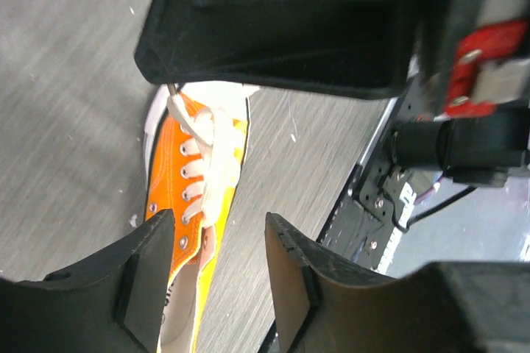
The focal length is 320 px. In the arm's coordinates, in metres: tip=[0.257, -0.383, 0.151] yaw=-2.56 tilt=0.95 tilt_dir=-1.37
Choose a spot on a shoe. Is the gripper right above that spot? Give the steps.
Shoe: pixel (196, 128)
Where the gripper would land: (160, 200)
Gap right in the image ~ 0.023 m
Gap up in the image ~ 0.051 m
Image right, in the arm's axes = (cos(yaw), sin(yaw)) = (cos(-2.56), sin(-2.56)) = (-0.836, -0.549)
Image up, in the arm's axes = (-sin(yaw), cos(yaw)) = (0.549, -0.836)
Move = gap right * image right + gap up * image up = 0.023 * (-0.836, -0.549) + 0.051 * (0.549, -0.836) = (0.009, -0.055) m
Goal = tip + move = (0.257, -0.383) + (0.009, -0.055) = (0.266, -0.438) m
Length of the move = sqrt(0.009**2 + (-0.055)**2) = 0.056 m
Lined up (within 0.02 m)? 0.056 >= 0.02, so no
